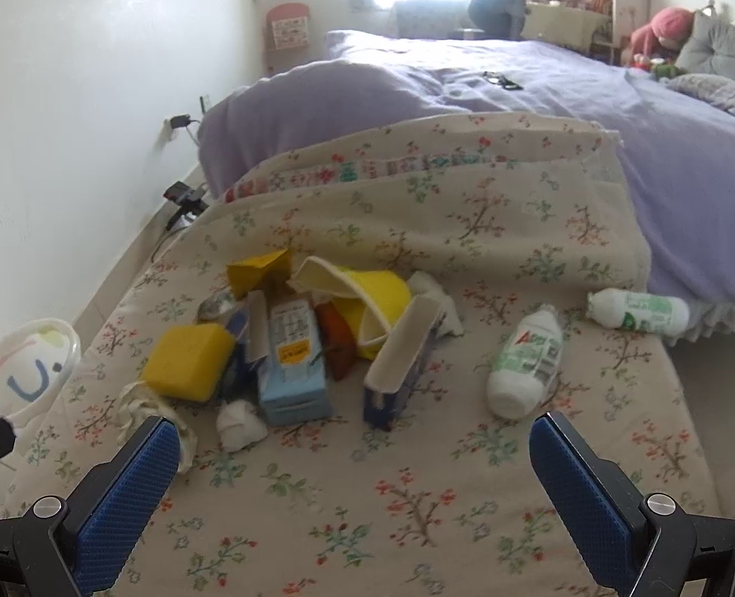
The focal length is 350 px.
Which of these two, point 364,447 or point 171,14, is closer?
point 364,447

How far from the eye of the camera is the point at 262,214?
405 mm

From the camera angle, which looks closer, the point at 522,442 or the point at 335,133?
the point at 522,442

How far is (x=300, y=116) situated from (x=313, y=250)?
0.153 m

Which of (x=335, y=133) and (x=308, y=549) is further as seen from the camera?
(x=335, y=133)

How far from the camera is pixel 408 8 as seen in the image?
2207 mm

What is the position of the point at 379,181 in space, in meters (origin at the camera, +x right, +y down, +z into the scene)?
(0.013, -0.117, 0.363)

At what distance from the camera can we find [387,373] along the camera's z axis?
9.93 inches

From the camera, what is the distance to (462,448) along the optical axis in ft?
0.850

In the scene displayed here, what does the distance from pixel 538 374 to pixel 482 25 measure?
2298 mm

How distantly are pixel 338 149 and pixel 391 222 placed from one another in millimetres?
95

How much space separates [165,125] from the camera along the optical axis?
1.133 meters

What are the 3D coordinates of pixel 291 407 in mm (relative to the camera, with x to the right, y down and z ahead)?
(-58, 84, 274)

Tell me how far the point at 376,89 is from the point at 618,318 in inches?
14.45

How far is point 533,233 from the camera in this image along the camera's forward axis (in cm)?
36.5

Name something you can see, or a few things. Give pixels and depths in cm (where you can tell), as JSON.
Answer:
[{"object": "dark blue box", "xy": [402, 363], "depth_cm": 25.9}, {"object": "white bottle", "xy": [525, 363], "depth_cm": 29.1}, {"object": "yellow cup", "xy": [363, 302]}, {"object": "purple bed", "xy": [637, 139], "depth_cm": 43.4}]

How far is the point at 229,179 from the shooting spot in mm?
431

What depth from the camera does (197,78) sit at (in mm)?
1341
